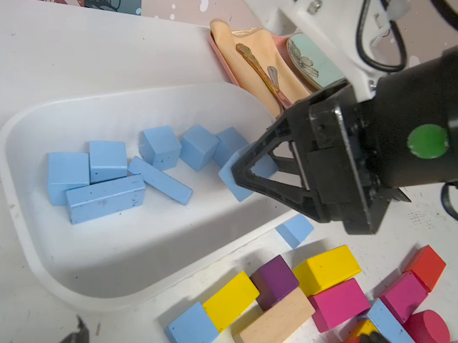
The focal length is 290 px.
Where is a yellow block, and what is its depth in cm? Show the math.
Location: (228, 304)
Edge pixels: (211, 319), (252, 283)
Span in the image = sqrt((252 - 211)^2 + (319 - 283)^2) = 55 px
Actual span: about 4.6 cm
Distance from the camera = focal length * actual span / span in the image = 290 * 4.6 / 55 = 24.3 cm
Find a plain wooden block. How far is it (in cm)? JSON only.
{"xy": [262, 338], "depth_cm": 22.6}
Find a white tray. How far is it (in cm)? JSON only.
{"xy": [106, 261], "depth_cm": 23.1}
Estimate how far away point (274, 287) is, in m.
0.24
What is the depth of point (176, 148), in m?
0.28
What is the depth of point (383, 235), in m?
0.37
